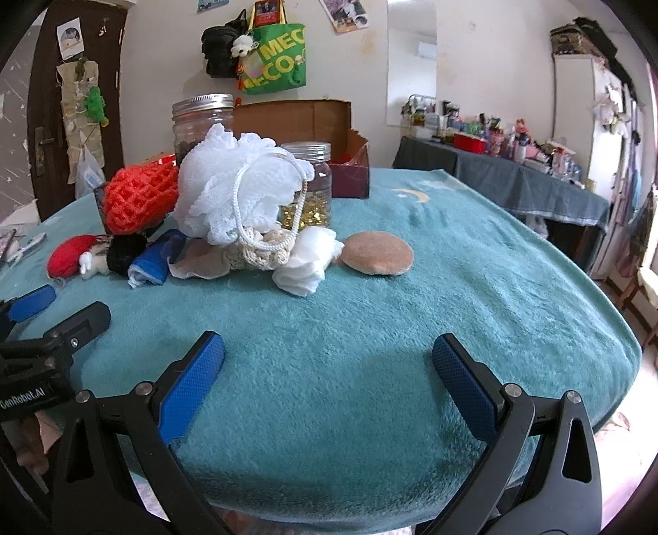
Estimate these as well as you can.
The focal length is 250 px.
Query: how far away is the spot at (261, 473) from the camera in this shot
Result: 0.062 metres
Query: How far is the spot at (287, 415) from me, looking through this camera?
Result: 0.083 metres
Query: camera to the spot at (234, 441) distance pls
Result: 0.071 metres
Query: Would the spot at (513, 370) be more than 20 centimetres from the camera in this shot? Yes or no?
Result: no
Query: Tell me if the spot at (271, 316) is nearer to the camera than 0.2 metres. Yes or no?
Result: yes
